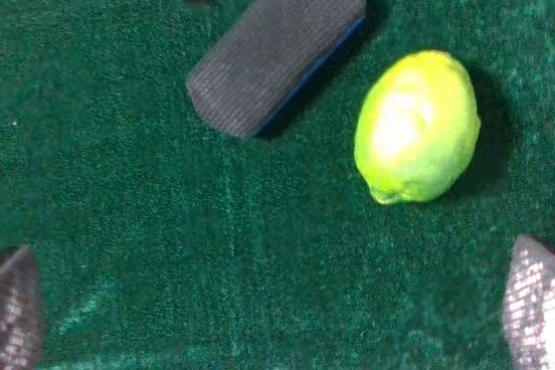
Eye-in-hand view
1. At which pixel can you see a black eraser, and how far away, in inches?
(275, 49), 14 inches
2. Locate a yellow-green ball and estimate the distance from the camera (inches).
(418, 130), 12 inches
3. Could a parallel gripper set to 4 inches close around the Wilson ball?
There isn't a Wilson ball in this view.
